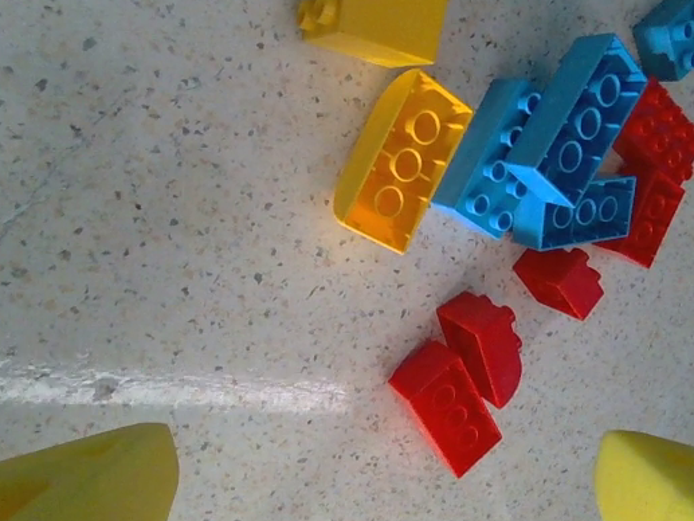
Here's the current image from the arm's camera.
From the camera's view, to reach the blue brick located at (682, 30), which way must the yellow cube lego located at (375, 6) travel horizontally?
right
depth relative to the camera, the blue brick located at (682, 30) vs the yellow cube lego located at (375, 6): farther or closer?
farther
